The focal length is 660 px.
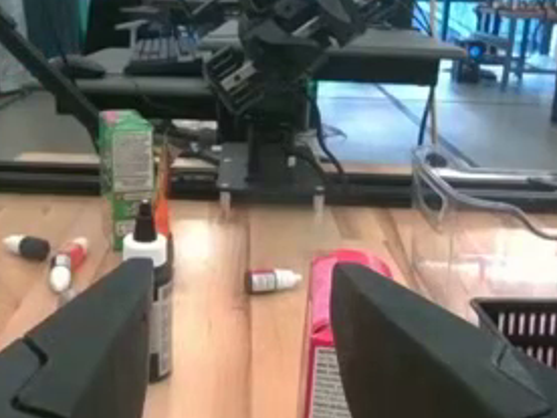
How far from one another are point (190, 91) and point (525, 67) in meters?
4.735

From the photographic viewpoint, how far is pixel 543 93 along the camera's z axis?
5.474m

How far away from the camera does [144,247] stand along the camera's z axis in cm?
39.8

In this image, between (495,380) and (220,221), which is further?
(220,221)

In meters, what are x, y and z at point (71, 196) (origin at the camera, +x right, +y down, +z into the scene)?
(-0.249, -0.014, 0.760)

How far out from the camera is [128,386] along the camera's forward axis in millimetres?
86

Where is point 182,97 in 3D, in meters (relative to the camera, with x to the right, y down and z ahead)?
(-0.174, -0.198, 1.149)

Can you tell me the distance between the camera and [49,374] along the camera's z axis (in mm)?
65

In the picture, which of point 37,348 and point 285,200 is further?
point 285,200

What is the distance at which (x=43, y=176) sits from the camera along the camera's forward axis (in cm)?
77.0

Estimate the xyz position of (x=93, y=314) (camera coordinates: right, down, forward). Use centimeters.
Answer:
(-2.3, 1.3, 8.0)

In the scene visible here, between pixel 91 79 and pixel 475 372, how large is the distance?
119.4 cm

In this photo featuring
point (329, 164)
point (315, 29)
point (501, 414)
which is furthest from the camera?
point (329, 164)

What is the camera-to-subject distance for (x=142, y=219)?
0.404m

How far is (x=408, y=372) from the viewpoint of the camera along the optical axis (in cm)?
8.1

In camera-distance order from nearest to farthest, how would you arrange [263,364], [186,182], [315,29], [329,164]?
[263,364]
[315,29]
[186,182]
[329,164]

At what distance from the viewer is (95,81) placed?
1161 millimetres

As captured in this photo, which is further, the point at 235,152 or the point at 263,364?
the point at 235,152

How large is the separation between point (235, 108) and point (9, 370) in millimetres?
543

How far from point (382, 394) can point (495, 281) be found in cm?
53.2

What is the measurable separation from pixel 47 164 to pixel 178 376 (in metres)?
0.469

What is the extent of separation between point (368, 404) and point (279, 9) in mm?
541

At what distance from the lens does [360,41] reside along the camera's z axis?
120.8cm
